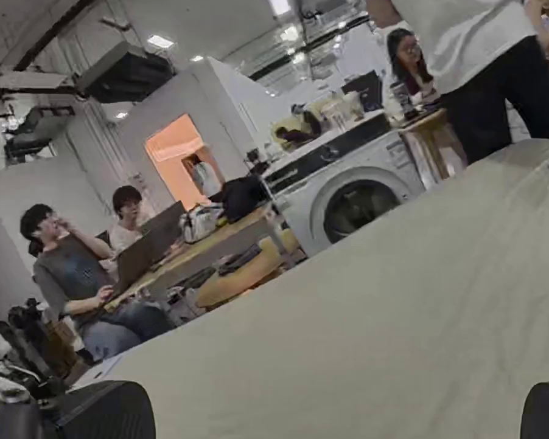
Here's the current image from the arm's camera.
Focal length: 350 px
What depth would a depth sensor at the camera report for the spot at (x=293, y=30), in meters? Just the number. 7.36
How far away from the viewer does the spot at (x=168, y=286) sit, in meters? Just the number. 1.62
Tell me the distance from the viewpoint to the spot at (x=300, y=45). Report lengths in meters. Just the number. 7.43
Which is nearer to the camera, would you say: the spot at (x=173, y=148) or the spot at (x=246, y=244)? spot at (x=246, y=244)
